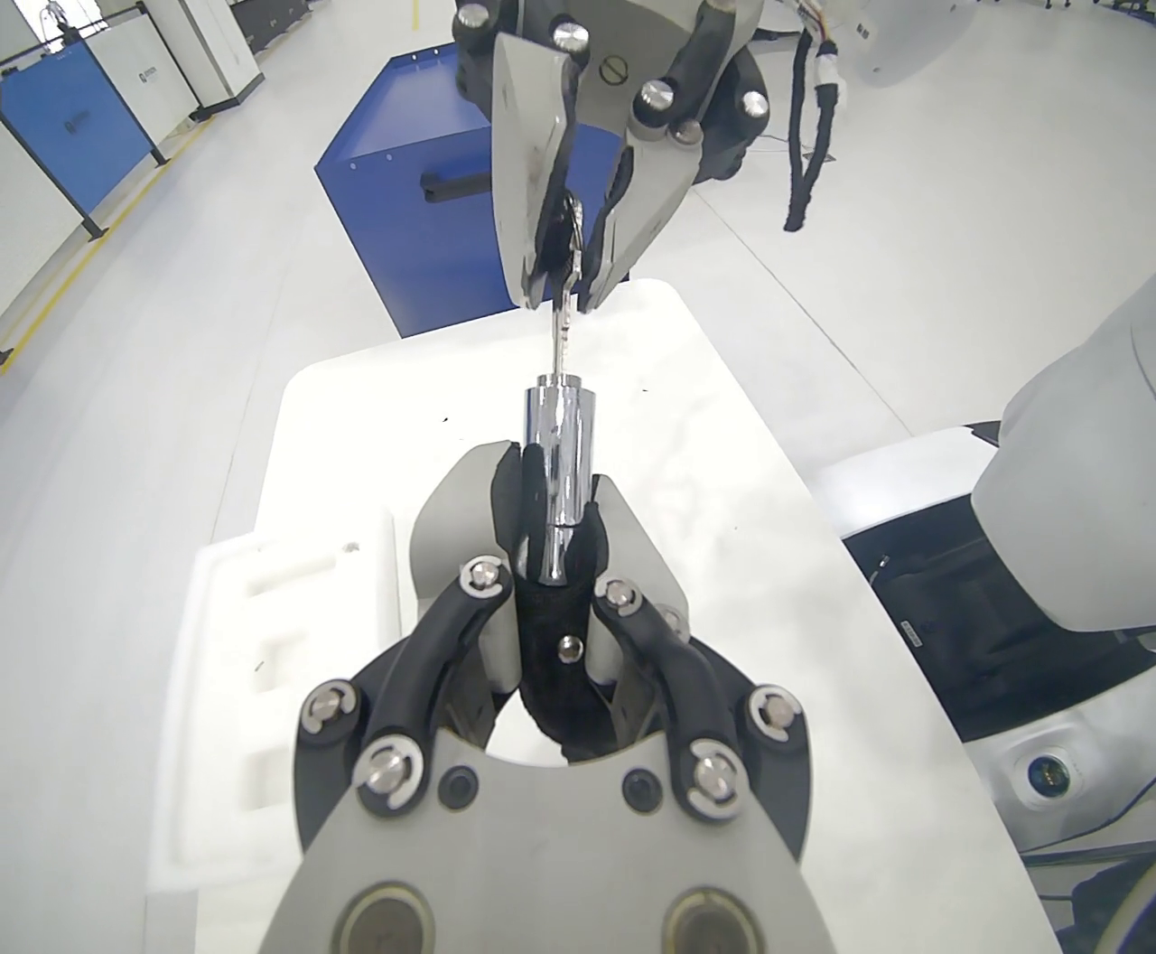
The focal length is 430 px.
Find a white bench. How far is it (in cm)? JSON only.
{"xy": [722, 470], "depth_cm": 45.2}
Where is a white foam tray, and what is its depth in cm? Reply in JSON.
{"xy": [271, 578], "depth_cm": 42.4}
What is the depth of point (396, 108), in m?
0.656
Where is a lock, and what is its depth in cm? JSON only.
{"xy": [556, 424], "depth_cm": 11.2}
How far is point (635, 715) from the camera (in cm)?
7.9
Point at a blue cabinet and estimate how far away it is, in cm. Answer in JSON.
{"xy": [406, 235], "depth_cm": 61.3}
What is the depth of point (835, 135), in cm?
214.8
